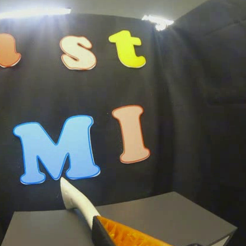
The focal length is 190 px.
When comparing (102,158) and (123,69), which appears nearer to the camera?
(102,158)

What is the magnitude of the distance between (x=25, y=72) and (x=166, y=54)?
0.81 m

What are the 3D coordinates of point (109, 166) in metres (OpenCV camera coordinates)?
(-0.054, 0.227, 0.867)

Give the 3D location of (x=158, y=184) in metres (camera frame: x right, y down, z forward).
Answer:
(0.205, 0.351, 0.970)

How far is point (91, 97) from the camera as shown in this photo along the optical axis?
2.897ft

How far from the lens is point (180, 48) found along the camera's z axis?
1.01m

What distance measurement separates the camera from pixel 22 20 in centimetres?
81.0

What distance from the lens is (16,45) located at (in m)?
0.78

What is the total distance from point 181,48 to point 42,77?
30.77 inches

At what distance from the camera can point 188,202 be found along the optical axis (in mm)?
526

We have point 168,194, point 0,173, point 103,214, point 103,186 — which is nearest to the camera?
point 103,214

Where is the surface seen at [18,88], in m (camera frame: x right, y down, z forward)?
(-0.450, -0.184, 0.755)

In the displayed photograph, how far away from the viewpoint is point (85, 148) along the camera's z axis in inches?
32.65

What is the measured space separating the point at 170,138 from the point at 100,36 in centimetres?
71.8

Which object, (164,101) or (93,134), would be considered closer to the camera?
(93,134)

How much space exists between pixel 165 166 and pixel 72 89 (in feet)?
2.10

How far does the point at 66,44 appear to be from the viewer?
34.81 inches

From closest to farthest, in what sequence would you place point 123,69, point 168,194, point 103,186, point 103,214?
point 103,214 → point 168,194 → point 103,186 → point 123,69

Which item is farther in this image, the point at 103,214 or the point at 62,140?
the point at 62,140

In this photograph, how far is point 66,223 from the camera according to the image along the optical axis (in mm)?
399

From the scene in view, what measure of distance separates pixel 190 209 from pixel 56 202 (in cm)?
57.6

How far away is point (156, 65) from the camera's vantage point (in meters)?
1.08

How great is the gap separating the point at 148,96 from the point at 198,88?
0.918 feet
